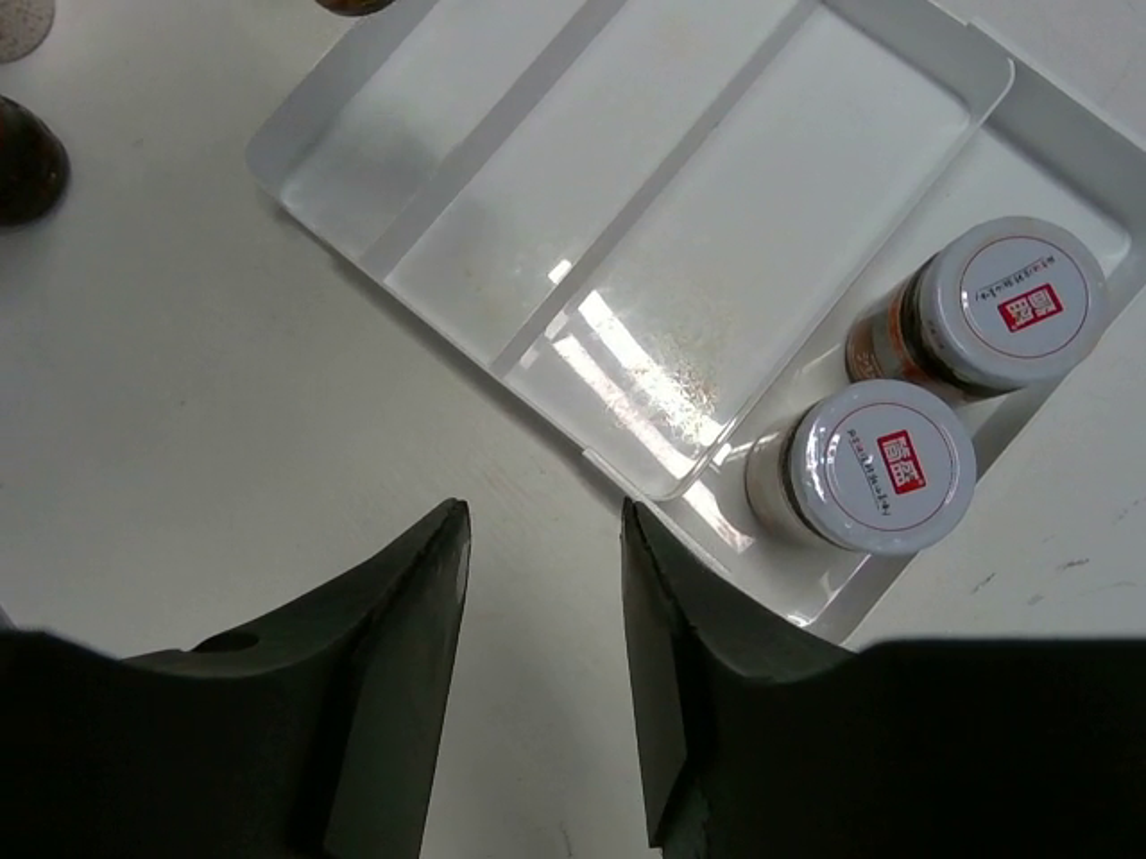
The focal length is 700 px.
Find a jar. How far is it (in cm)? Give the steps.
Pixel: (869, 475)
Endpoints: (850, 550), (874, 382)
Size in the image = sqrt((874 - 850)^2 + (550 - 382)^2) = 170 px
Actual size: about 5.9 cm
Distance = focal length * actual size / size in the image = 700 * 5.9 / 170 = 24.3 cm
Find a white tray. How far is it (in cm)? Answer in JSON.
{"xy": [647, 204], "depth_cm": 35.0}
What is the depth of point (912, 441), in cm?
24.1
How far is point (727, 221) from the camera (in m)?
0.35
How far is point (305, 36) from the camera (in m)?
0.37
